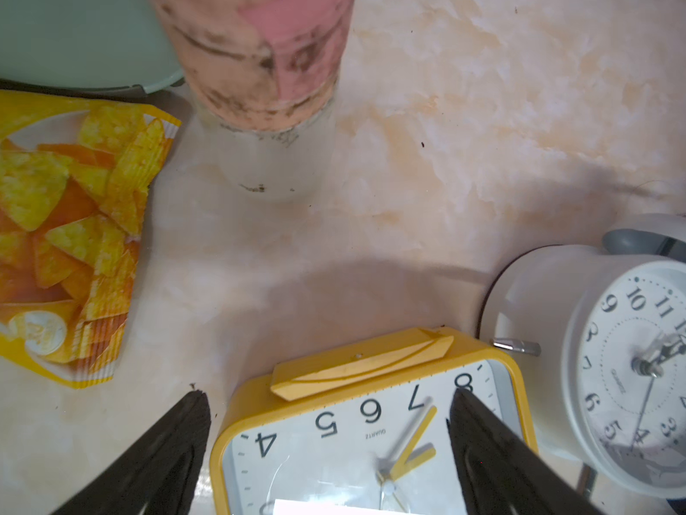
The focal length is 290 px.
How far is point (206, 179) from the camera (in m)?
0.160
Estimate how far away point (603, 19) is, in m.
0.201
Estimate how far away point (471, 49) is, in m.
0.186
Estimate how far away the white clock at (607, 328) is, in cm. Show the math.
Physical size ~ 11.7 cm
Opposite edges: (607, 232), (607, 475)
Size in the image = 475 - 232 = 243 px
Depth = focal length * physical size / size in the image = 290 * 11.7 / 243 = 14.0 cm
